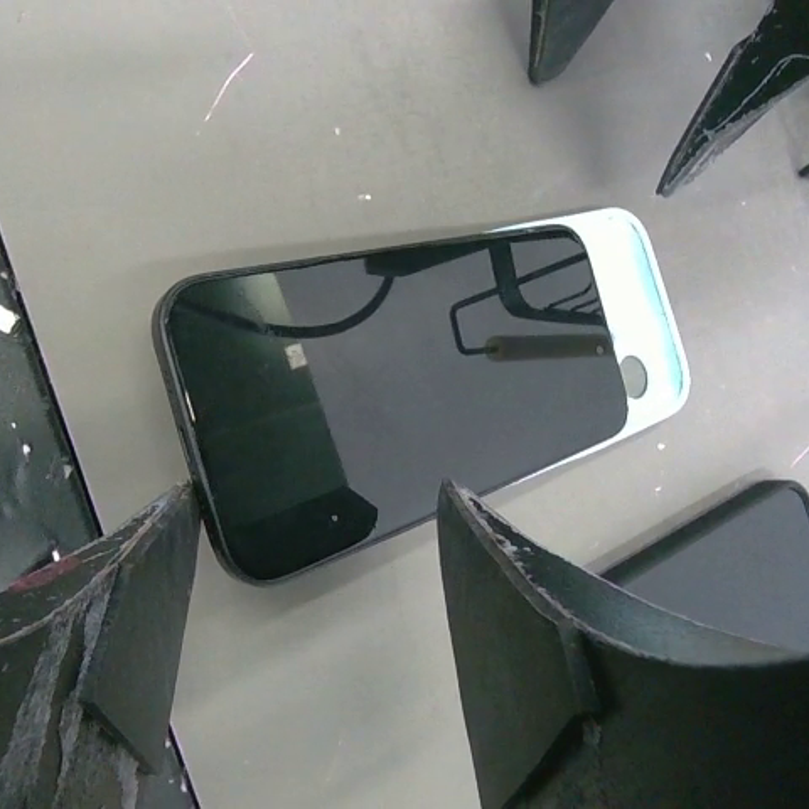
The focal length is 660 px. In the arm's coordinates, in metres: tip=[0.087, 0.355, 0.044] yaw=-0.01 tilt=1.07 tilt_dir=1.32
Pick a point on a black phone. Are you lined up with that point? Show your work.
Black phone: at (388, 396)
Where the gripper would land if lowered vertically: (281, 500)
Gap right in the picture ≈ 0.033 m
Gap up in the picture ≈ 0.029 m
Picture right, in the arm's axes = (cos(yaw), sin(yaw)) = (cos(-0.01), sin(-0.01)) = (1.000, -0.010)
Picture up, in the arm's axes = (-sin(yaw), cos(yaw)) = (0.010, 1.000)
Move = gap right * picture right + gap up * picture up = 0.033 * (1.000, -0.010) + 0.029 * (0.010, 1.000) = (0.033, 0.029) m
Goal = tip + move = (0.087, 0.355) + (0.033, 0.029) = (0.120, 0.384) m
Length of the move = sqrt(0.033^2 + 0.029^2) = 0.044 m
Lined up (within 0.02 m)? 0.044 >= 0.02, so no
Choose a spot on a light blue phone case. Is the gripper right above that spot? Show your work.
Light blue phone case: at (654, 363)
Where the gripper would land if lowered vertically: (281, 500)
Gap right in the picture ≈ 0.147 m
Gap up in the picture ≈ 0.051 m
Picture right, in the arm's axes = (cos(yaw), sin(yaw)) = (cos(-0.01), sin(-0.01)) = (1.000, -0.010)
Picture up, in the arm's axes = (-sin(yaw), cos(yaw)) = (0.010, 1.000)
Move = gap right * picture right + gap up * picture up = 0.147 * (1.000, -0.010) + 0.051 * (0.010, 1.000) = (0.148, 0.050) m
Goal = tip + move = (0.087, 0.355) + (0.148, 0.050) = (0.235, 0.405) m
Length of the move = sqrt(0.148^2 + 0.050^2) = 0.156 m
Lined up (within 0.02 m)? 0.156 >= 0.02, so no
